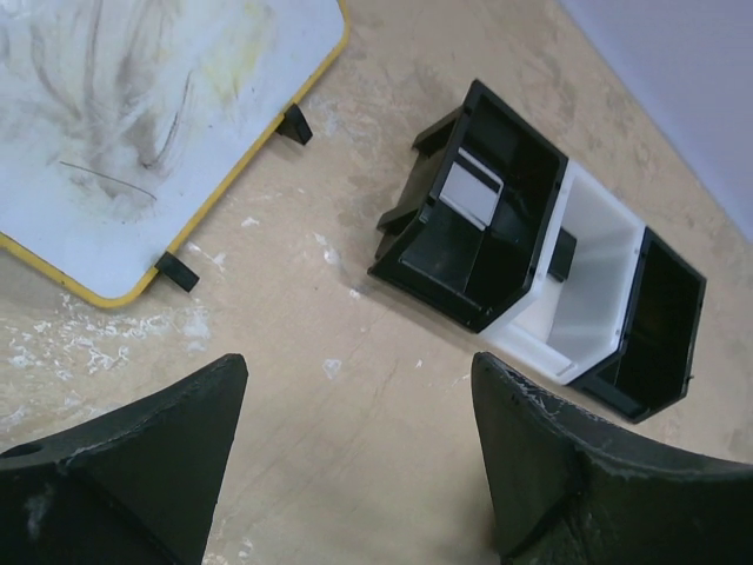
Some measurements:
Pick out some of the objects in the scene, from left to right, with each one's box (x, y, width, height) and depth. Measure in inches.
white board: [0, 0, 347, 306], 10.3 in
black clip: [155, 252, 45, 40], 11.5 in
black clip: [276, 104, 37, 42], 13.7 in
black plastic bin: [369, 80, 198, 252], 17.8 in
white plastic bin: [481, 160, 165, 225], 18.9 in
black block: [548, 228, 29, 54], 19.8 in
black plastic bin: [571, 228, 135, 195], 20.0 in

